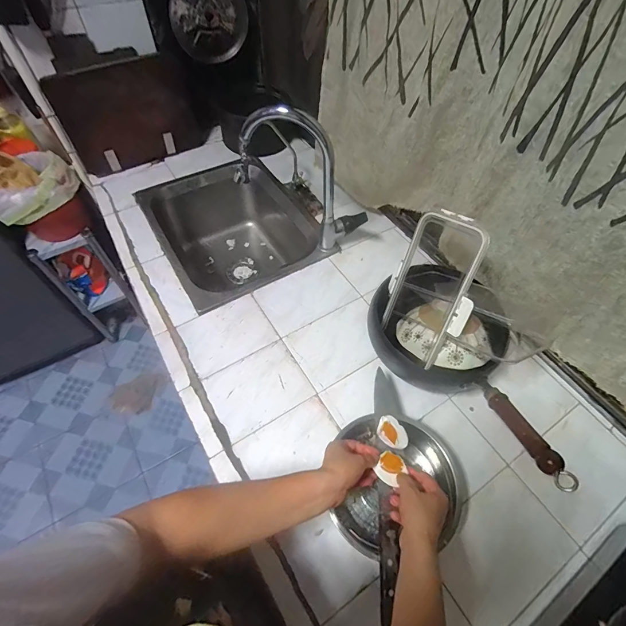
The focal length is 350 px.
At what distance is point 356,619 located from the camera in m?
0.51

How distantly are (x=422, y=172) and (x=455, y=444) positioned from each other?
0.58 m

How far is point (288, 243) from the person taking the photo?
1.19 m

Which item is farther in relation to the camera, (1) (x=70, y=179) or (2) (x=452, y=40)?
(1) (x=70, y=179)

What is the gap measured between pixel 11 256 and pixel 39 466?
757 millimetres

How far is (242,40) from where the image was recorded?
112.5 centimetres

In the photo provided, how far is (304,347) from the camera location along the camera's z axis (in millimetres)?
757

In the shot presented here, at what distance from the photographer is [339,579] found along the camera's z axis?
0.54 meters

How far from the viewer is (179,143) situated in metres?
1.08

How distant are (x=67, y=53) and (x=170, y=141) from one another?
0.29 m

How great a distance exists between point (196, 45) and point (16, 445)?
1.53 m

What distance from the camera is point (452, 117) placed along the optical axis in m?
0.68

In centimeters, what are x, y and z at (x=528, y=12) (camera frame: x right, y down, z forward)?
(31.1, -43.4, 50.3)

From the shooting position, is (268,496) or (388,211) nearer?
(268,496)

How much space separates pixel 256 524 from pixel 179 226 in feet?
3.20

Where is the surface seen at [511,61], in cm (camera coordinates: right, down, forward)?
(31.2, -39.5, 54.6)

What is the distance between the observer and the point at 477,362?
649 mm

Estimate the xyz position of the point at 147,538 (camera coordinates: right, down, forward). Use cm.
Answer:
(-16.1, 21.9, 33.8)

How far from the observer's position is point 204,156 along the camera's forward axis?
113.5 cm

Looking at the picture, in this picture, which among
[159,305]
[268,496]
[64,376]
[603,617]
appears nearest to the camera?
[268,496]

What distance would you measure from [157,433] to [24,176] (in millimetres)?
930

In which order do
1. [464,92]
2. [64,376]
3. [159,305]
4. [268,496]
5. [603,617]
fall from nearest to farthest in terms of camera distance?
[268,496], [603,617], [464,92], [159,305], [64,376]

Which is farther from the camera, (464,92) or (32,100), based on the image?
(32,100)
